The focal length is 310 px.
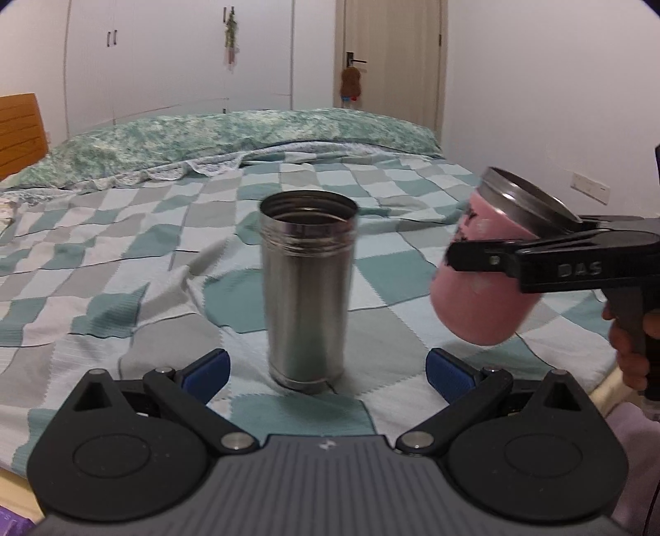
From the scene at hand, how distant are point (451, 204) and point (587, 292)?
373mm

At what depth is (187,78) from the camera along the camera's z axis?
63.08 inches

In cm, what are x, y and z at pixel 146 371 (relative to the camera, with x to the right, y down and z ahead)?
(-15.9, 8.3, 22.3)

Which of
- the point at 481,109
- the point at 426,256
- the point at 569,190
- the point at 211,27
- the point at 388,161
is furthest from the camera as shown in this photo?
the point at 481,109

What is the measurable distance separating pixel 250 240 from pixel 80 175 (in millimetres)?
875

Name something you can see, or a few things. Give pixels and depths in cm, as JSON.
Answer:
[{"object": "bed", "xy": [123, 264], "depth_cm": 40.2}, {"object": "tall steel cup", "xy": [306, 288], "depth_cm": 18.4}, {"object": "pink cup", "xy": [484, 284], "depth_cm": 17.5}, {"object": "green quilt", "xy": [247, 136], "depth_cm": 91.1}]

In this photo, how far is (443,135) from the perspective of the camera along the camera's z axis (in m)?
2.276

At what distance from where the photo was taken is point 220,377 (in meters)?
0.126

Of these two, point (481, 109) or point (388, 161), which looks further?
point (481, 109)

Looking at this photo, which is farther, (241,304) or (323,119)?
(323,119)

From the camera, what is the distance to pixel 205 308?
1.014 feet

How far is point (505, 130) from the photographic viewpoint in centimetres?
162.3

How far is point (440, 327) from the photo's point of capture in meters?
0.303

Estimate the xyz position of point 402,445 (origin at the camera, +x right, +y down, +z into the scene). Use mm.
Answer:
(16, 38, 60)

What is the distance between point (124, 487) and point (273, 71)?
2243 millimetres

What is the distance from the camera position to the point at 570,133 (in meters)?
1.147

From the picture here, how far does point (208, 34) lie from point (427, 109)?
1.742 meters

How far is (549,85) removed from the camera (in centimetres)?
116.5
